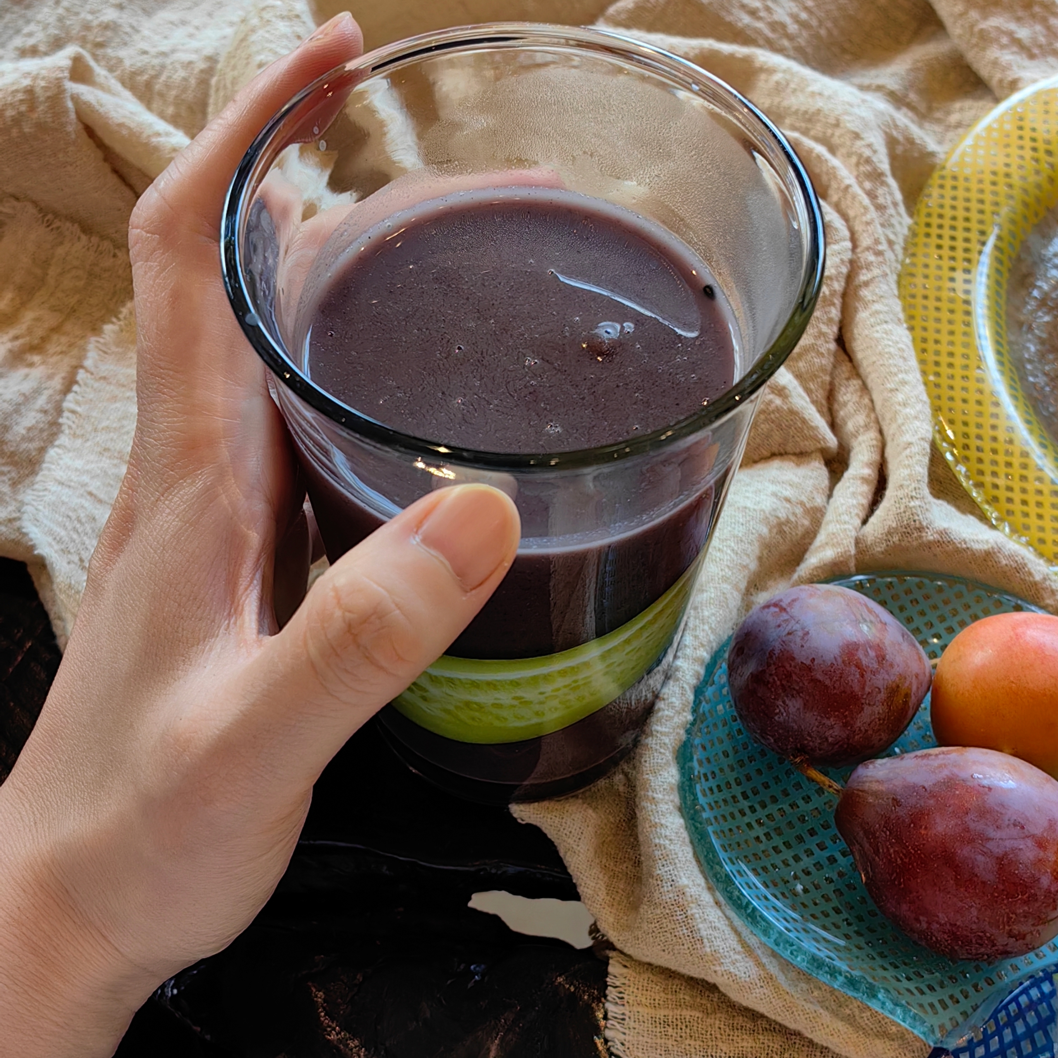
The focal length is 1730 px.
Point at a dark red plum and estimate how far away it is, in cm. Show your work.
Position in the image: (825, 675)
Edges: (728, 656), (925, 694)
Span in the image = √((925 - 728)² + (694 - 656)²) = 201 px
Physical span ≈ 3.7 cm
Distance from the camera = focal length × physical span / span in the image = 1730 × 3.7 / 201 = 31.8 cm
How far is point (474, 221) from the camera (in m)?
0.305
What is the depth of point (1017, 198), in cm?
42.0
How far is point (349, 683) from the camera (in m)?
0.257
